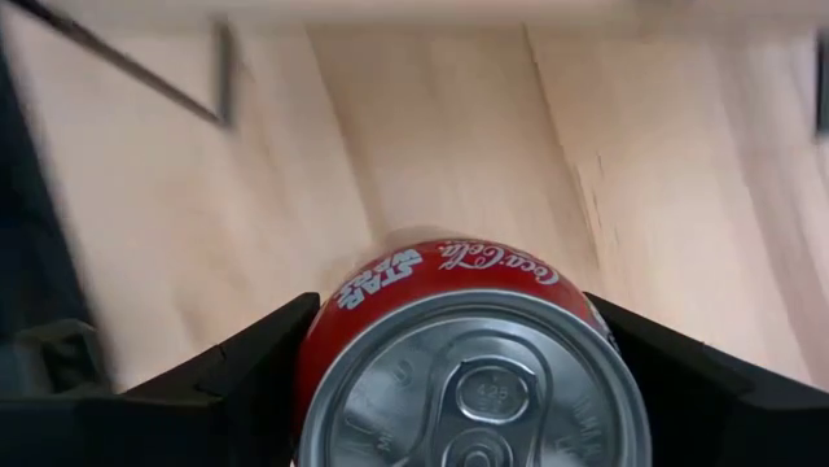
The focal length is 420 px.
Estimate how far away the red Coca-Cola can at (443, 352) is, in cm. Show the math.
True span ≈ 5.7 cm
Opposite edges: (299, 352), (618, 352)
Span in pixels = 618 - 299 = 319 px
Depth = focal length · true span / span in pixels = 420 · 5.7 / 319 = 7.5 cm
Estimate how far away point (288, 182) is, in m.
0.28
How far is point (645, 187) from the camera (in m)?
0.28
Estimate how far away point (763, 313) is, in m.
0.28
